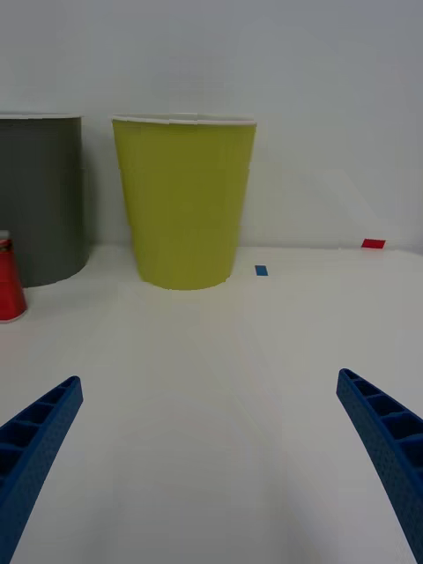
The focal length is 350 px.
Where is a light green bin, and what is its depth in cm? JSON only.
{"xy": [186, 203], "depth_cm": 44.8}
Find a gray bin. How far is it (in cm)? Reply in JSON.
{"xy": [40, 203], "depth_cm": 45.7}
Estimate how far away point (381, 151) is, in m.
0.604
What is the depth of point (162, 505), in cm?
24.3
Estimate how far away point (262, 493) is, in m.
0.253
